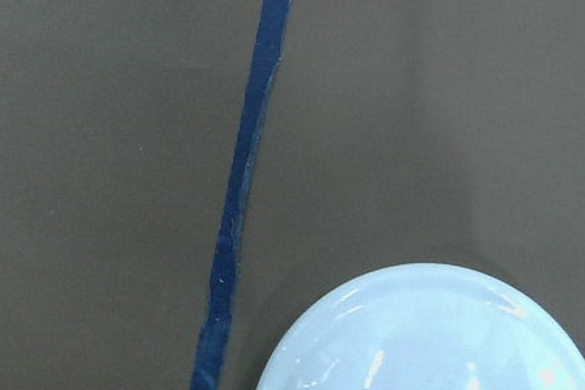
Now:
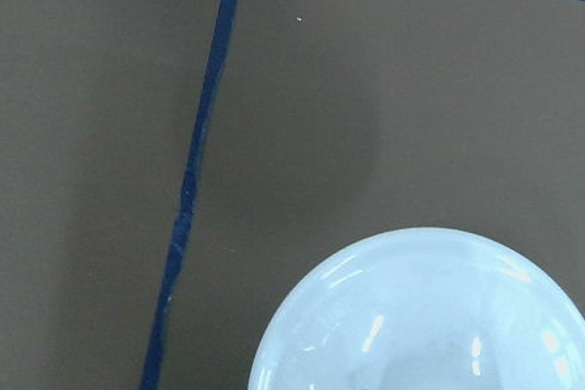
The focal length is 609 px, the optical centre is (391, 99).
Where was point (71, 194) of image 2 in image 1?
[28, 284]
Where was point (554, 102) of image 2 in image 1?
out of view
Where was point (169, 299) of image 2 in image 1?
out of view
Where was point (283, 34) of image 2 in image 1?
[372, 14]
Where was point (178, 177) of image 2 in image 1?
[204, 252]
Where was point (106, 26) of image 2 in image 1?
[88, 9]
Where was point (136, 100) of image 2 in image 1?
[136, 126]
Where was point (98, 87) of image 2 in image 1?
[74, 106]
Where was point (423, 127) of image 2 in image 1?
out of view
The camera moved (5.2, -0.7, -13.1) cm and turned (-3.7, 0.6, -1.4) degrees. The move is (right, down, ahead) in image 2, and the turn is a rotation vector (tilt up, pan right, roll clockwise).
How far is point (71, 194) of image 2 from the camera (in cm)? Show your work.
Same point in image 1: (28, 284)
Lens distortion: small
Corrected for the turn = (28, 284) rotated by (3.7, -0.6, 1.4) degrees = (22, 234)
Disparity in x = 22 - 71 = -49 px
Pixels from centre = 22 - 391 = -369 px
Depth = (focal length · move right - pixels from centre · move ahead) / disparity = (609 · 5.2 - (-369) · (-13.1)) / (-49) = (3166.8 - 4833.9) / (-49) = -1667.1 / (-49) = 34.0 cm
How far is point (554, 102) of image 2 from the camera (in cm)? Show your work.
Same point in image 1: out of view, so can't triangulate
Estimated depth ≈ 33.4 cm
